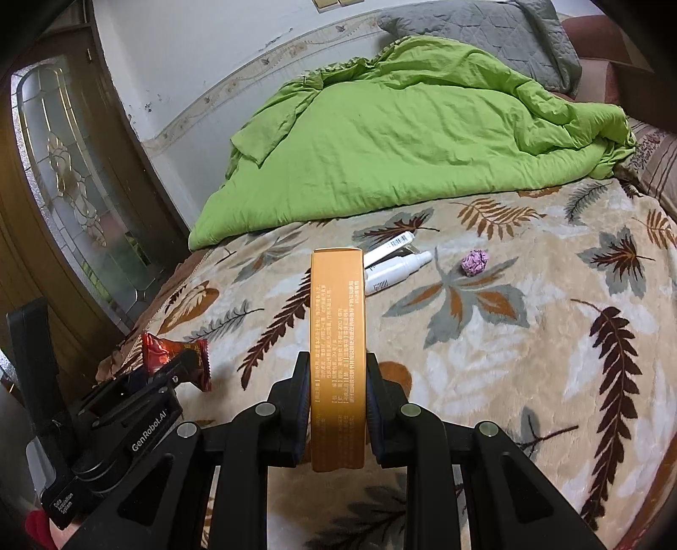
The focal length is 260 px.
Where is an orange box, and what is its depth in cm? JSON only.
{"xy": [337, 339], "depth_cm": 10.6}
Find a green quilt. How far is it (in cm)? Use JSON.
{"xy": [402, 140], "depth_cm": 49.4}
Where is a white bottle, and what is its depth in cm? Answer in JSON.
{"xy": [398, 271], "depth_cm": 30.4}
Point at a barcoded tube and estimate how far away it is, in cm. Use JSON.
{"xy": [392, 248], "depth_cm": 31.0}
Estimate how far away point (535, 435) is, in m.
0.120
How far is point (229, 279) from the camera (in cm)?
49.0
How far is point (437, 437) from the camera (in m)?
0.064
